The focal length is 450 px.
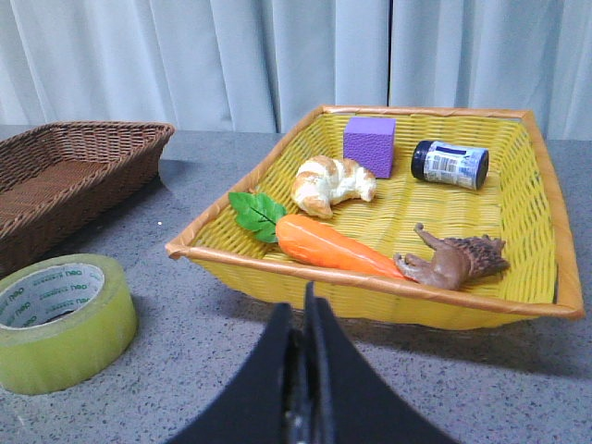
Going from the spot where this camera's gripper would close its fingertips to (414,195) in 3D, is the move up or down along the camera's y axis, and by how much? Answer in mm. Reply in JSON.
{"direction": "up", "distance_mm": 51}

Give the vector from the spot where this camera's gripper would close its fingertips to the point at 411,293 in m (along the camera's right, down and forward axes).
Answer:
(0.076, 0.023, 0.190)

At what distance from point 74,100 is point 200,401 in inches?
31.19

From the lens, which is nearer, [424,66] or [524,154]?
[524,154]

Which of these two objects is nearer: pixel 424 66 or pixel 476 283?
pixel 476 283

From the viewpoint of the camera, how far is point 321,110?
64.2 cm

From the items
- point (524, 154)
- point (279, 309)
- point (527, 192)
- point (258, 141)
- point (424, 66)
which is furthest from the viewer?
point (258, 141)

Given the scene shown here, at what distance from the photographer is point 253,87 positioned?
30.84 inches

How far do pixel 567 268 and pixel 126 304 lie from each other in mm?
327

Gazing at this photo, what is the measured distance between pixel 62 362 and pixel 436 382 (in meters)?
0.262

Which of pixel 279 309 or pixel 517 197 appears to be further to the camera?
pixel 517 197

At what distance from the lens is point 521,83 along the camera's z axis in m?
0.686

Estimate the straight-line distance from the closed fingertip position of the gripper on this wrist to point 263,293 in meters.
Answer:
0.264

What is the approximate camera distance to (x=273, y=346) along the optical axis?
89 mm

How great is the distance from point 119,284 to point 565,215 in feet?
1.177

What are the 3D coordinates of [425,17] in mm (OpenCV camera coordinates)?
(193, -282, 667)

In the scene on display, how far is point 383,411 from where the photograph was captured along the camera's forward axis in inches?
2.68

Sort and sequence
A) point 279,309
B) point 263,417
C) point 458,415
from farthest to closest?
point 458,415
point 279,309
point 263,417

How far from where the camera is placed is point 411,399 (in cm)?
30.5

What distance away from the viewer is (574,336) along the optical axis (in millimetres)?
343

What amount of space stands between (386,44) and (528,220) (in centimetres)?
39.7

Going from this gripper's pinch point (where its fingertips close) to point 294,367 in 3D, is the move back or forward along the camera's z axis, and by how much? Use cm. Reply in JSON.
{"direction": "back", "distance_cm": 2.6}

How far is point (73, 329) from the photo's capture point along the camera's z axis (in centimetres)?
32.4

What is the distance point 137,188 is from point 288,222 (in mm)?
290

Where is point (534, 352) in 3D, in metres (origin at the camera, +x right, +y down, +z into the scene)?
(0.174, 0.102, 0.332)

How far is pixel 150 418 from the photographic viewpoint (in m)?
0.307

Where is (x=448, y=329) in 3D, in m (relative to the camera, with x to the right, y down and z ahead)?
(0.121, 0.092, 0.357)
